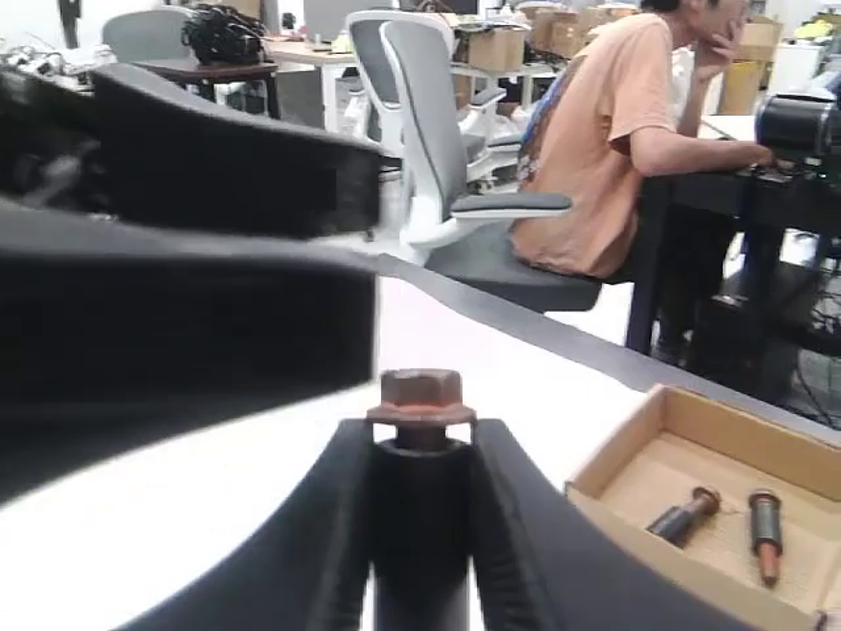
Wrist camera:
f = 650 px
[request] Give me the depth of the box at (494,51). Measure in feet. No need to be exact. Reply in plain English.
[reply] 11 ft from the camera.
[request] Tell me how far into the scene the sleeve at (640,82) sits, measured from the camera. Measure in feet. No need to be exact. Reply in plain English.
[reply] The depth is 4 ft.
[request] Before I pick it up, is the box at (494,51) wider than 2 ft? Yes or no?
[reply] no
[request] How far is the sleeve at (640,82) to the box at (494,51)? Measure in feet. No need to be exact. Reply in plain English.
[reply] Looks like 7 ft.
